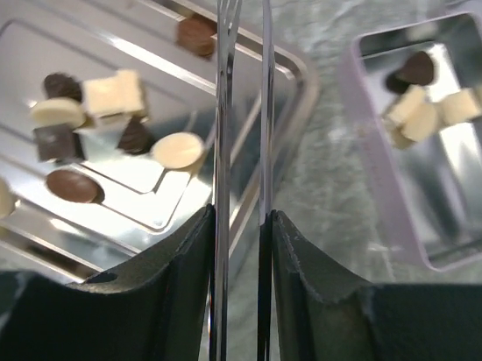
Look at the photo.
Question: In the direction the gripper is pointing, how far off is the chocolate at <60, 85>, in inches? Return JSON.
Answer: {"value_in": 5.6}

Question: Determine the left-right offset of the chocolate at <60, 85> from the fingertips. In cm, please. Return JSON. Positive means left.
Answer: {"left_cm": 15.1}

